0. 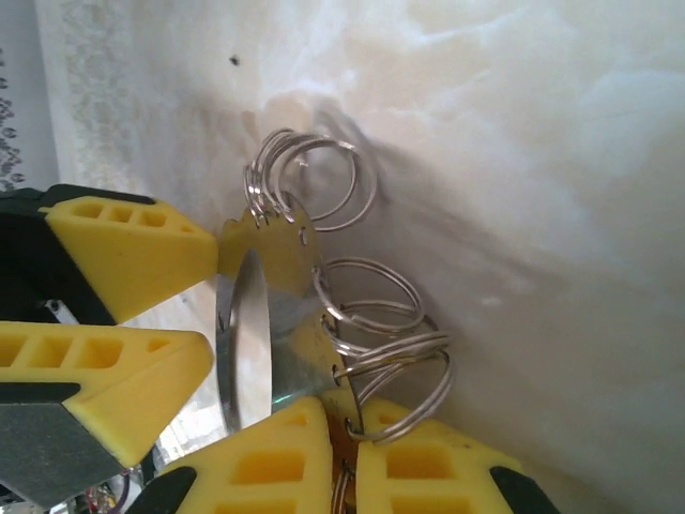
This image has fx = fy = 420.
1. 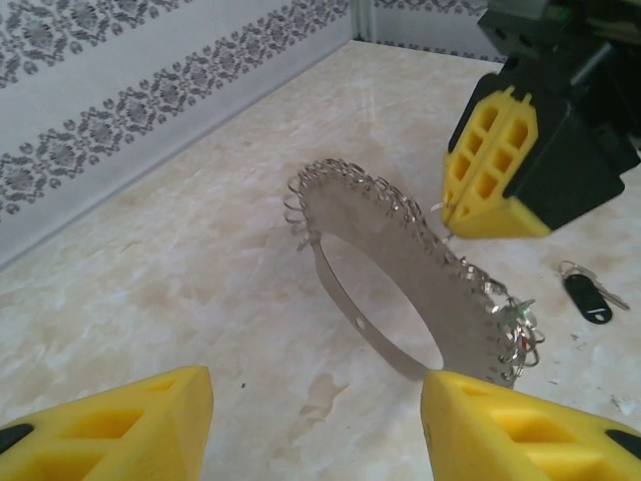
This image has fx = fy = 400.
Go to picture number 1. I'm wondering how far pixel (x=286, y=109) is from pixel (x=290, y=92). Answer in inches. 2.4 inches.
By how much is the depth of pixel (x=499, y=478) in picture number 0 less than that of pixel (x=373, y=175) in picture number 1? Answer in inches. 17.1 inches.
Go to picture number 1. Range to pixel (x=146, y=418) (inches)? 2.6 inches.
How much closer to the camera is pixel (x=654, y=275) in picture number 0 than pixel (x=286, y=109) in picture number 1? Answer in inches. 23.2 inches.
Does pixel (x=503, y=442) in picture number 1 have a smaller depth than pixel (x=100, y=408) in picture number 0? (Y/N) Y.
